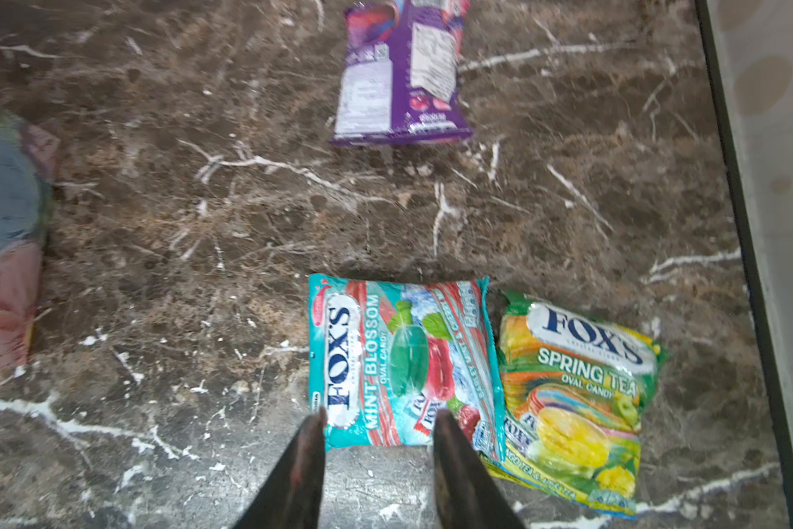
In an unmirrored copy of the camera image, which side of the teal packet located at (x=396, y=357) would the yellow-green packet located at (x=573, y=390) appear on: left or right? -> right
Drawing a vertical line through the teal packet located at (x=396, y=357), how many of the yellow-green packet located at (x=573, y=390) and the teal packet located at (x=396, y=357) lie strictly to its right in the picture: one or none? -> one
